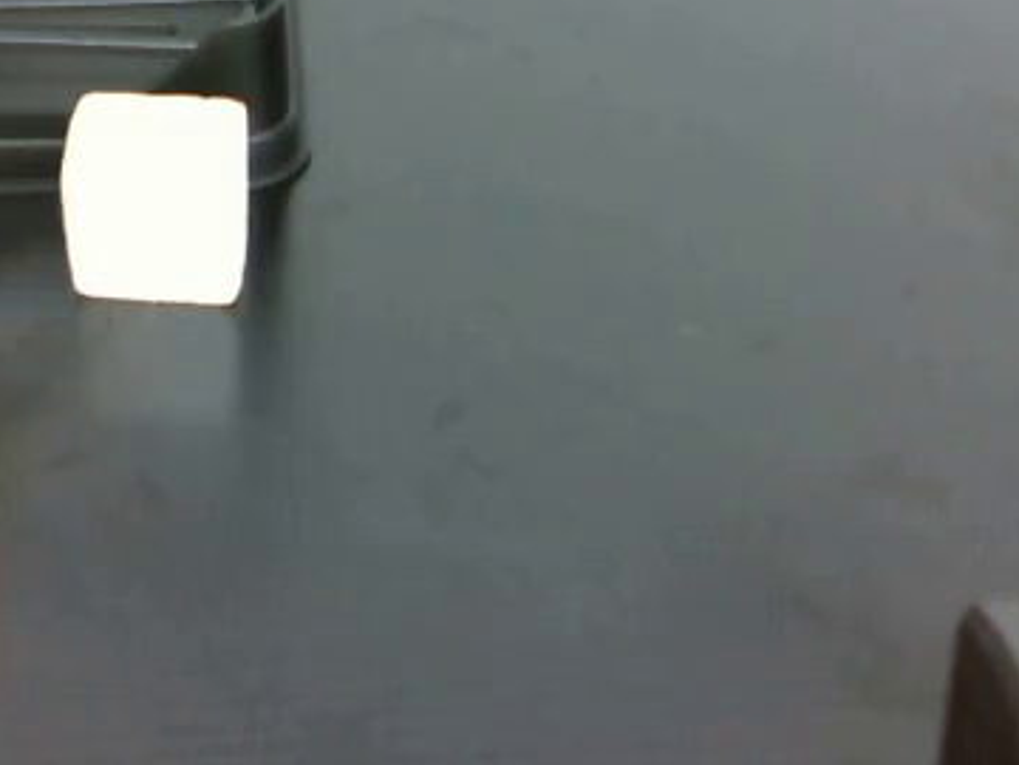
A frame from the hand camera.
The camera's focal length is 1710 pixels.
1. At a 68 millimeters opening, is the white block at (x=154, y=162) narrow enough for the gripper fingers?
yes
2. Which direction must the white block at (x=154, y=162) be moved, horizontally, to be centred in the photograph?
right
